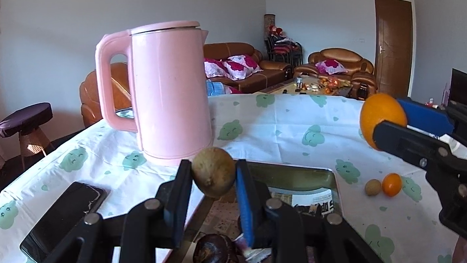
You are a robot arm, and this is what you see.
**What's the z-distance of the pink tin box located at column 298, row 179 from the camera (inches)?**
It's roughly 9.3 in from the lens.

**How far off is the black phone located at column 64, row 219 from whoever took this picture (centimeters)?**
18.4 cm.

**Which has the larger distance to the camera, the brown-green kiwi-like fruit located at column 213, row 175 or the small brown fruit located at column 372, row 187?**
The farther one is the small brown fruit.

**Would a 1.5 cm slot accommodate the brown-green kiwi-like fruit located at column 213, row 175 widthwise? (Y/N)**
N

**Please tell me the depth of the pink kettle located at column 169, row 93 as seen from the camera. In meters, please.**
About 0.299 m from the camera.

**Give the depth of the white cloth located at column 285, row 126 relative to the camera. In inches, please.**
About 15.9 in.

